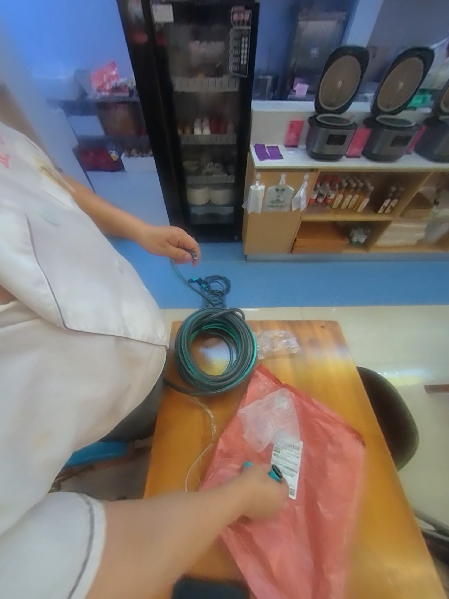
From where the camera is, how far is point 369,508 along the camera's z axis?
53.9 centimetres

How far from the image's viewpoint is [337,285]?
1.993 metres

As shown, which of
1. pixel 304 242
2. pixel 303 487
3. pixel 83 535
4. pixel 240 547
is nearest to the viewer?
pixel 83 535

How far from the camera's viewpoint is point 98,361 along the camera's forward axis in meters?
0.220

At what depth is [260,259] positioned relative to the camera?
2043 millimetres

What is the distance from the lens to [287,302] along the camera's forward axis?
73.76 inches

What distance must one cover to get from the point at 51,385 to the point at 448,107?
2959mm

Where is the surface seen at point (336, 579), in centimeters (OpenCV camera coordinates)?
(22.7, 56.9, 39.7)

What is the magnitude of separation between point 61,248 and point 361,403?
87.5cm

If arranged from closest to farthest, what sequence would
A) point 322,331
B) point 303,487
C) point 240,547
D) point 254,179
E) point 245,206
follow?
point 240,547, point 303,487, point 322,331, point 254,179, point 245,206

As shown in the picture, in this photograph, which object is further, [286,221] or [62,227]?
[286,221]

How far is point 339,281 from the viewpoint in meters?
2.027

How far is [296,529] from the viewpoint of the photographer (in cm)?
47.2

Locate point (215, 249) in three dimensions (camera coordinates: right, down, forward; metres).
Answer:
(-0.096, -0.521, 2.027)

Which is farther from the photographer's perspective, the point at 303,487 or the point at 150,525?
the point at 303,487

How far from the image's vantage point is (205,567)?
0.449 metres

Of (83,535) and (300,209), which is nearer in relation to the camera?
(83,535)

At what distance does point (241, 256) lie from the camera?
203.1cm

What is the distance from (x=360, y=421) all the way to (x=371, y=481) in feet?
0.492

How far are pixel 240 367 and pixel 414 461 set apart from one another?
1682mm

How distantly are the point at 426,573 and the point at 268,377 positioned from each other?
54.1 centimetres

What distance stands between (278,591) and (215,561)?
14.5 centimetres

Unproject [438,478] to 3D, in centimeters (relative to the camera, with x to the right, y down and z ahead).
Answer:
(134.5, 112.4, 122.5)
